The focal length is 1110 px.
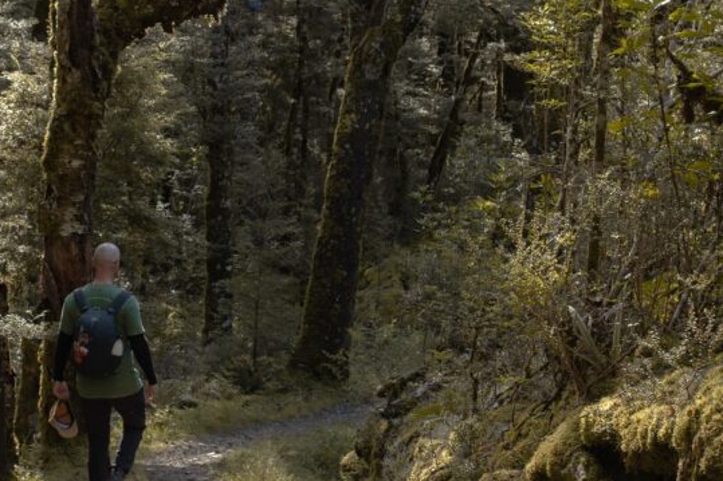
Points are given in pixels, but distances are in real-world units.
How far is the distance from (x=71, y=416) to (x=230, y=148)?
16.7 metres

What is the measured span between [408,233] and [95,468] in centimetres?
2615

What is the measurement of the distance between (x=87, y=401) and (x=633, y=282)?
4.58 metres

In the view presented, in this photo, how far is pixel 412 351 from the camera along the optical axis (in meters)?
20.1

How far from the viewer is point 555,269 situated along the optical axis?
24.4 feet

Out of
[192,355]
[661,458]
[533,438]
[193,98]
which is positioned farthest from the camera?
[193,98]

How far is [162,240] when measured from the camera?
21.5m

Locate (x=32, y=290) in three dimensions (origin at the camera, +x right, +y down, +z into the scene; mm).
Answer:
(-6129, 925, 20441)

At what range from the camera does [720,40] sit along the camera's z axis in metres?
7.83

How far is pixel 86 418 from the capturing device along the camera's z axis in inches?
368

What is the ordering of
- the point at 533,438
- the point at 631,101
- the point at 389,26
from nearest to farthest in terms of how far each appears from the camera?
the point at 533,438
the point at 631,101
the point at 389,26

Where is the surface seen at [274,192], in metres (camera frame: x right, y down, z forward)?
(-2.49, -1.37, 31.61)

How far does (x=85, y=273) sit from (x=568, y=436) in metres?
6.75

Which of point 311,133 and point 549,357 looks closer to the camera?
point 549,357

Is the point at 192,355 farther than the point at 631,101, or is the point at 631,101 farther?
the point at 192,355

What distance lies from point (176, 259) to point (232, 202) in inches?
86.3

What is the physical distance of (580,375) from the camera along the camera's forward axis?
283 inches

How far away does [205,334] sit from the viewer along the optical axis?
25.6m

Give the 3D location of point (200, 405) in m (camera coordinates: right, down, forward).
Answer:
(-2.63, 2.70, 18.01)

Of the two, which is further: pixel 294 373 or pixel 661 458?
pixel 294 373

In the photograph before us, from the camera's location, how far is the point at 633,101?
8449mm

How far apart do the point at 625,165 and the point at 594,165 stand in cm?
25

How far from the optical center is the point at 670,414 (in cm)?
576
